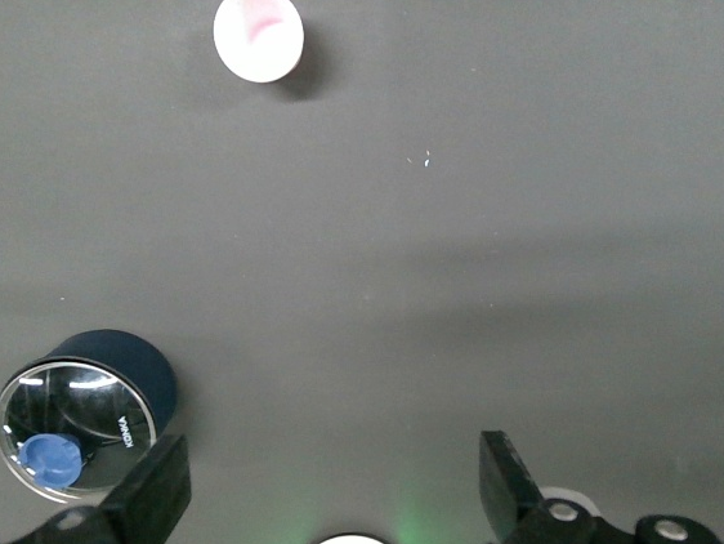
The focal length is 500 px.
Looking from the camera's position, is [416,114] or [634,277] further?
[634,277]

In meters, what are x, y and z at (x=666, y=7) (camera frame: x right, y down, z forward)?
(0.304, -0.264, 0.492)

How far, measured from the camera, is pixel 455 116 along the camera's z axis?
524mm

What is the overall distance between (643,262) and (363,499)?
0.464 metres

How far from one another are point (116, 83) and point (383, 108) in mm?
275

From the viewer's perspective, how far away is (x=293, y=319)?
59.2 cm

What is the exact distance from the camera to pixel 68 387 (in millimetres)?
526

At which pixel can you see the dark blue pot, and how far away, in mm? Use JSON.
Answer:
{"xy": [86, 406], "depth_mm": 532}

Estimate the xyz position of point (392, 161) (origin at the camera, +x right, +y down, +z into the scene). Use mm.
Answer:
(33, -118, 538)

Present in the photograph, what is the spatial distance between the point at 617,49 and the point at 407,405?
461mm

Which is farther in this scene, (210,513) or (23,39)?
(210,513)

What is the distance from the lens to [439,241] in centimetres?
56.5

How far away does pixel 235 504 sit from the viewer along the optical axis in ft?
2.198

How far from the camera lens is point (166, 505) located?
0.134 metres

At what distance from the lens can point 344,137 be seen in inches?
20.89

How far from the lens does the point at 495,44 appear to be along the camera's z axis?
0.503 m

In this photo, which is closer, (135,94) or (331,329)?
(135,94)

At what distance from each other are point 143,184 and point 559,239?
18.35 inches
